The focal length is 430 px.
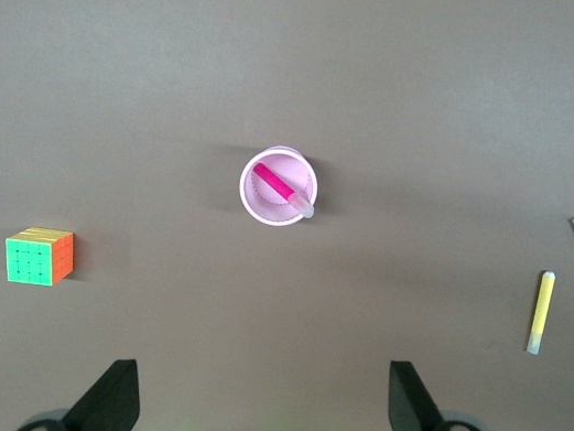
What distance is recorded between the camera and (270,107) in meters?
0.571

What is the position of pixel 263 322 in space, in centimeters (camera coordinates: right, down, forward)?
(-3.5, 16.1, 64.1)

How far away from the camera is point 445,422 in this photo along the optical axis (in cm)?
11.2

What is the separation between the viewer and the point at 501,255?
61.6cm

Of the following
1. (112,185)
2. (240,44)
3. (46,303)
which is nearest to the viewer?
(240,44)

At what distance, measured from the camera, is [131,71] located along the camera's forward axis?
0.562 m

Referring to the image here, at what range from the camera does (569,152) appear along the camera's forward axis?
582 mm

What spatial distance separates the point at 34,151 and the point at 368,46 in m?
0.470

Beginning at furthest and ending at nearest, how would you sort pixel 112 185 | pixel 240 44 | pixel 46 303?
pixel 46 303 → pixel 112 185 → pixel 240 44

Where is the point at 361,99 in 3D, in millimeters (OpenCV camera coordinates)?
(100, -153, 568)

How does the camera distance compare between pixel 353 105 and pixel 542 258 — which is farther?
pixel 542 258

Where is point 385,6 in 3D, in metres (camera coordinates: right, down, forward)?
(0.124, -0.265, 0.542)

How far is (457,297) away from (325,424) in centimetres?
29.5

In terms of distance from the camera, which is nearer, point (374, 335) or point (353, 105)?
point (353, 105)

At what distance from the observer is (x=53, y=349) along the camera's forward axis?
2.143 feet

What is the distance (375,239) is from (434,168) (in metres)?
0.129

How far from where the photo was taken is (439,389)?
2.188 feet

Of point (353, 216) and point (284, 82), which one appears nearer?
point (284, 82)

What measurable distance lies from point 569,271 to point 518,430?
0.280 meters

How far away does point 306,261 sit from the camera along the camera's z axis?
2.032 feet

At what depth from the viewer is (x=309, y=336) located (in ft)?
2.121

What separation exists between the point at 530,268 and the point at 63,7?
73.2 centimetres

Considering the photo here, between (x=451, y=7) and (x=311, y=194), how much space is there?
0.302 m
